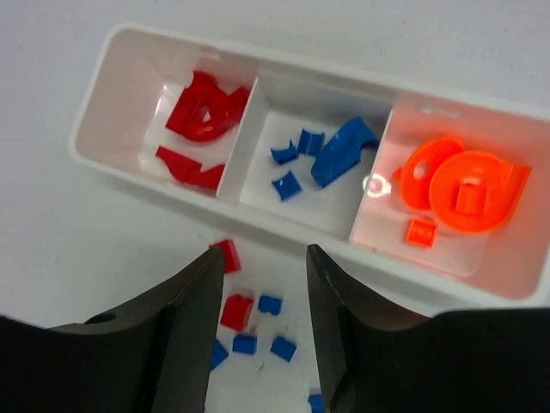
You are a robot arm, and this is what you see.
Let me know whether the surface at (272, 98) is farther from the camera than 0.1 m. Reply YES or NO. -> YES.
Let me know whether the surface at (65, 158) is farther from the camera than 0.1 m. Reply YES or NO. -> YES.
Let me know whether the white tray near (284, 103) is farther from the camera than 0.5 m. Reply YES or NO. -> NO.
